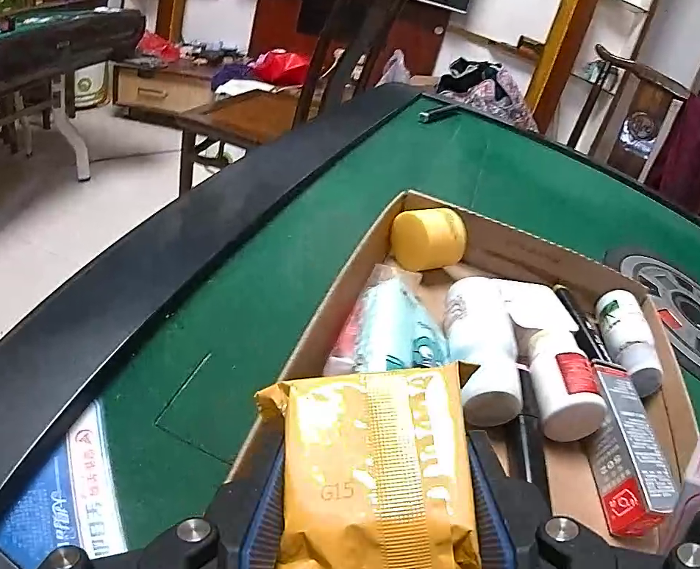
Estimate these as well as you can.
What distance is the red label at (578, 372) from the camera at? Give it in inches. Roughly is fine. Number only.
8
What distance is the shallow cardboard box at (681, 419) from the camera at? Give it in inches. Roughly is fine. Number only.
8
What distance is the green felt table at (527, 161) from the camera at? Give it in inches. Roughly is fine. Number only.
24
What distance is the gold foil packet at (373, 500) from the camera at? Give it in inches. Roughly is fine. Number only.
4
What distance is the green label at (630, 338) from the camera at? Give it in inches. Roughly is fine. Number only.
10
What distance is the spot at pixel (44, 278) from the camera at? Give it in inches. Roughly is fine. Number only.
50
